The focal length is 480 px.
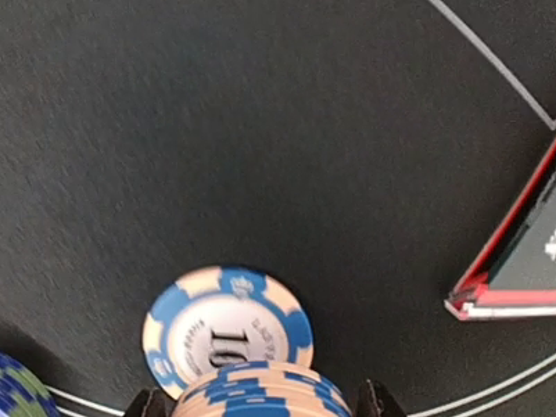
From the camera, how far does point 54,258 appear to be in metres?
0.105

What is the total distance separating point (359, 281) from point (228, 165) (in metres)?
0.041

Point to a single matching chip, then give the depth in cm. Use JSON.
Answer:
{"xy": [228, 329], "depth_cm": 10.9}

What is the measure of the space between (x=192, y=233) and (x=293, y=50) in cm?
4.6

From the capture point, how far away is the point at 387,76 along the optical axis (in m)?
0.101

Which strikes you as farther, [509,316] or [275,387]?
[509,316]

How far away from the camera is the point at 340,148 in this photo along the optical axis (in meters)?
0.104

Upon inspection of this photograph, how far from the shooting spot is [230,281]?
10.7cm

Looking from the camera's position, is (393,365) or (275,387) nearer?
(275,387)

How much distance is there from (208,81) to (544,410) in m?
0.137

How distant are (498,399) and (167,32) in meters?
0.132

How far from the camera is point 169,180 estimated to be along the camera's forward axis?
0.103 metres

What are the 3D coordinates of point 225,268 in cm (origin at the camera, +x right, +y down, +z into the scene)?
(-1.2, 1.4, 10.8)

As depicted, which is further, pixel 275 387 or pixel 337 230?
pixel 337 230

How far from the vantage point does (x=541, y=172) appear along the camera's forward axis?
0.107 metres

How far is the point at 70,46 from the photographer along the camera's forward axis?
0.095 metres

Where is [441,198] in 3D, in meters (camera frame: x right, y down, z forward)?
(0.038, -0.002, 0.108)

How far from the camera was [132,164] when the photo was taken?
102mm
